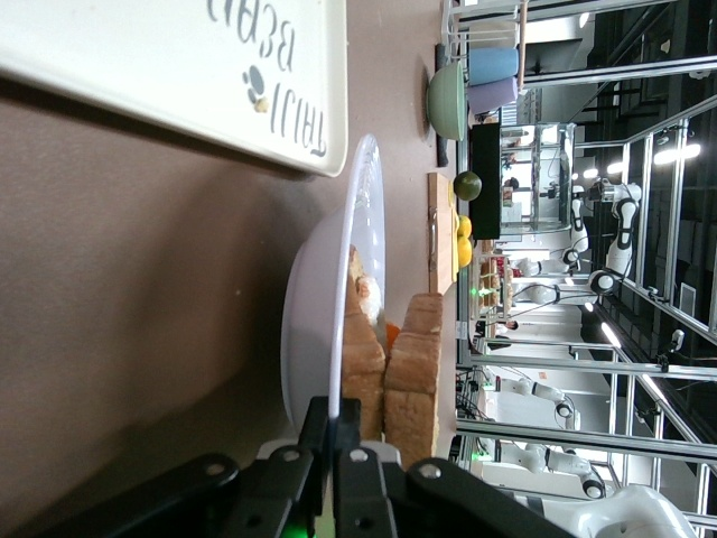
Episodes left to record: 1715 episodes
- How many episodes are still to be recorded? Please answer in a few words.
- 1715 episodes
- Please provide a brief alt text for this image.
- Gripper at a bowl beside bread
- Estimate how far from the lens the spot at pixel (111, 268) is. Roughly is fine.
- roughly 6 inches
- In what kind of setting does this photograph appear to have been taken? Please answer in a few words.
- A robotics laboratory or workshop
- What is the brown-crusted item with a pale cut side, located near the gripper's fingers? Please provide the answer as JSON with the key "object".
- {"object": "bread"}
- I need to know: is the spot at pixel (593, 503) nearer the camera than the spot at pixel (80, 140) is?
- no
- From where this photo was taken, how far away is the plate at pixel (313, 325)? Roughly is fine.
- roughly 7 inches
